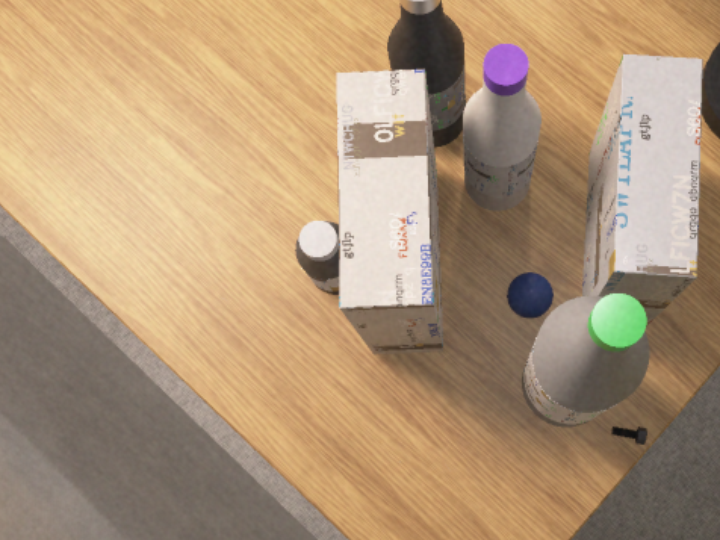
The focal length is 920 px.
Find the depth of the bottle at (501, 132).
~670 millimeters
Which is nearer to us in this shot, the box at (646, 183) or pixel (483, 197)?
the box at (646, 183)
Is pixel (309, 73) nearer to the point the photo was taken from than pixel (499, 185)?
nope
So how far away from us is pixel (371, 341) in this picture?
~738 millimeters
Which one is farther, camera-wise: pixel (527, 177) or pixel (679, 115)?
pixel (527, 177)
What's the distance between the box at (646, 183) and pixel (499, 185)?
~163 millimeters
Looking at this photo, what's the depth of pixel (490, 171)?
~728 millimeters
